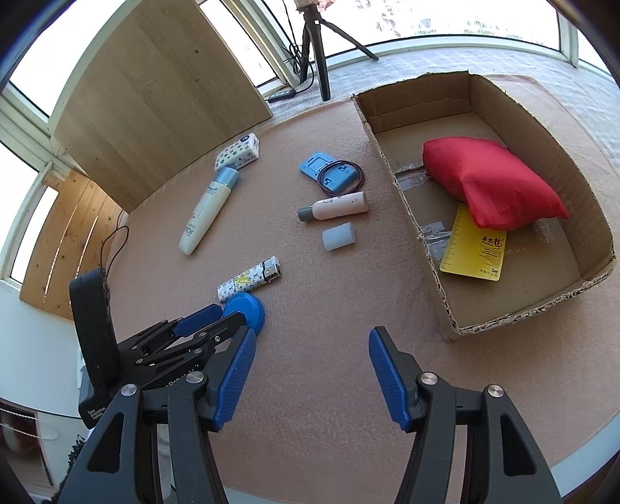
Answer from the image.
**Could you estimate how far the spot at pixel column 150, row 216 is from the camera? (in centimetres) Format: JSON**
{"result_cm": 46.1}

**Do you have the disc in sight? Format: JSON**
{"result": true}

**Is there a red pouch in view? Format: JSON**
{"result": true}

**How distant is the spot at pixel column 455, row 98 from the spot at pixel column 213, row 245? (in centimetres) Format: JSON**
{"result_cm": 37.4}

